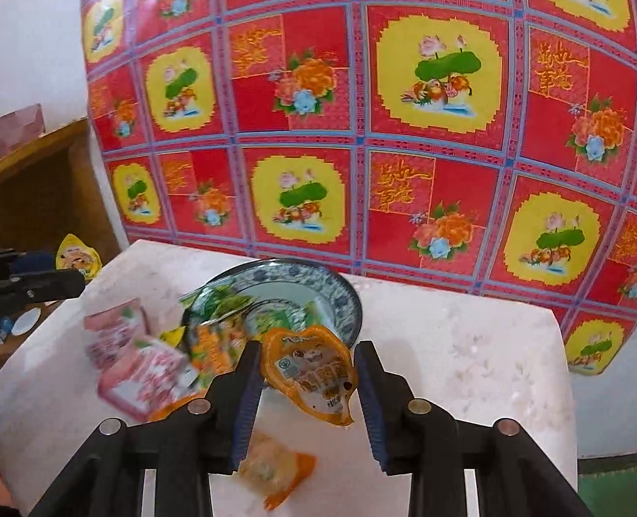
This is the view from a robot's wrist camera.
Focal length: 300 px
> Which one is farther, camera-wise: the surface at 163,431 or the surface at 160,391?
the surface at 160,391
> Distance from camera: which is greater, the surface at 220,289 or the surface at 126,136?
the surface at 126,136
> Guess how far the surface at 291,19 is from the lens.
0.223 metres
> In this picture, how far from the camera is the surface at 63,387?
0.207 metres
> Depth to the surface at 539,155, please.
0.214 metres
